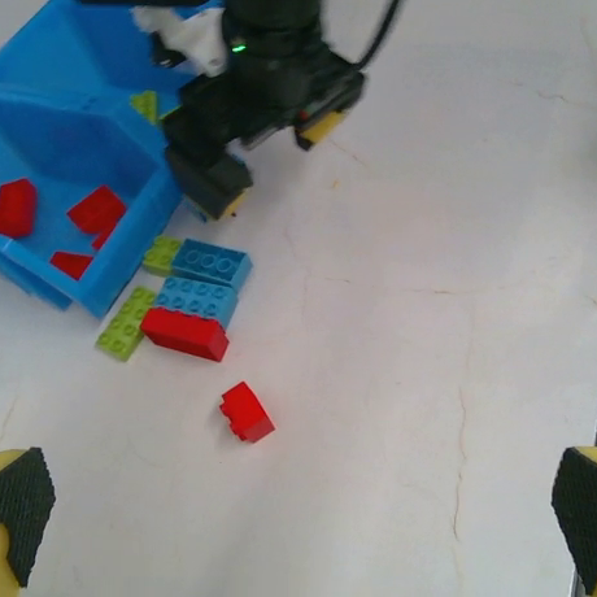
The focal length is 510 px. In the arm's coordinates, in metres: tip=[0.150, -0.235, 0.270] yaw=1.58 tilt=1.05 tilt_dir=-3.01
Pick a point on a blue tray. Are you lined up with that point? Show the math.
Blue tray: at (69, 117)
Going straight down, the gripper lands at: (391, 578)
Offset right in the image ≈ -0.233 m
Offset up in the image ≈ 0.350 m
Image right, in the arm's axes = (cos(yaw), sin(yaw)) = (cos(1.58), sin(1.58)) = (-0.009, 1.000)
Image up, in the arm's axes = (-sin(yaw), cos(yaw)) = (-1.000, -0.009)
Move = offset right × image right + offset up × image up = -0.233 × (-0.009, 1.000) + 0.350 × (-1.000, -0.009) = (-0.348, -0.236) m
New position = tip + move = (0.150, -0.235) + (-0.348, -0.236) = (-0.198, -0.471) m
Length of the move = √((-0.348)² + (-0.236)²) = 0.420 m
Lined up (within 0.02 m)? 0.420 ≥ 0.02, so no
